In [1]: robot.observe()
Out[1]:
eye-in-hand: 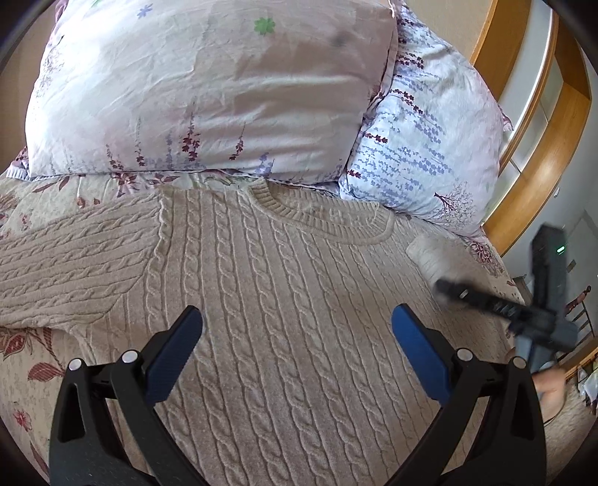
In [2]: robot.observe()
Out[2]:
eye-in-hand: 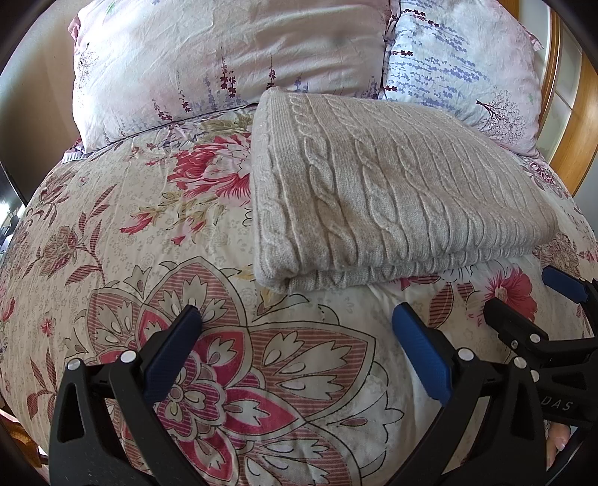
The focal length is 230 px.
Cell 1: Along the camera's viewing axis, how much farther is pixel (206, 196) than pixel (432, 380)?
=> 17.4 cm
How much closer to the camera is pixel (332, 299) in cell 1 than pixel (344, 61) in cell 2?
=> 3.4 cm
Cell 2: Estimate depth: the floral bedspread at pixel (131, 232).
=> 15.0 cm
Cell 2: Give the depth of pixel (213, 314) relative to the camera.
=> 11.3 cm
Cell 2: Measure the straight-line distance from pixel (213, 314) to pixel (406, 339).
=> 9.8 cm
